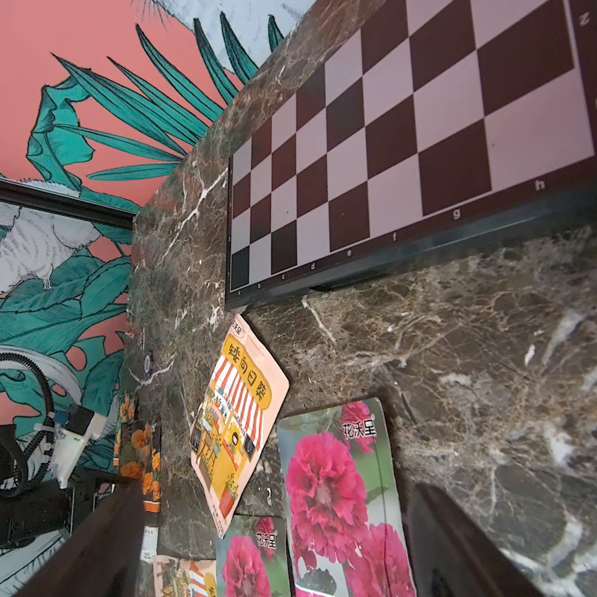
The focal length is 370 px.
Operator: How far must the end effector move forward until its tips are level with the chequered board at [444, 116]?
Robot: 129 mm.
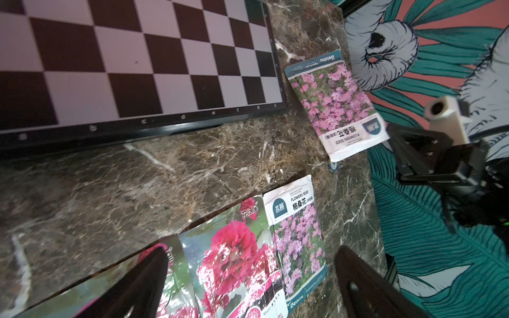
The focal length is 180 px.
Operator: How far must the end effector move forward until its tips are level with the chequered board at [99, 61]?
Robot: 80 mm.
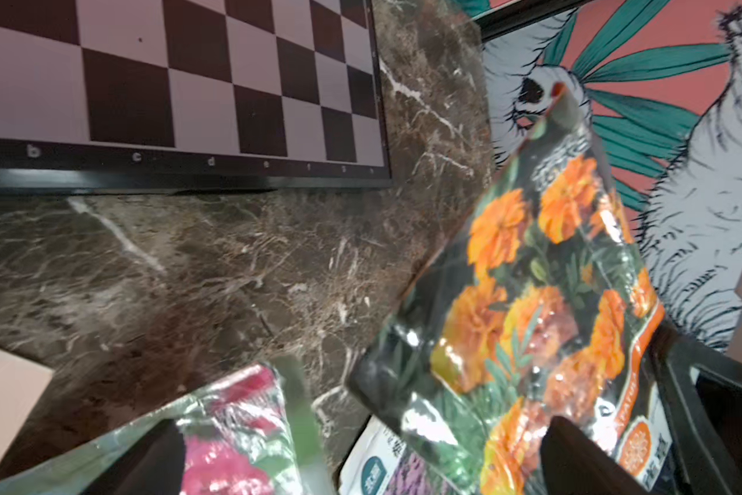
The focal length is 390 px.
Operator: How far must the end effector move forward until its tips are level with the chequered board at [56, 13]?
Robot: 87 mm.
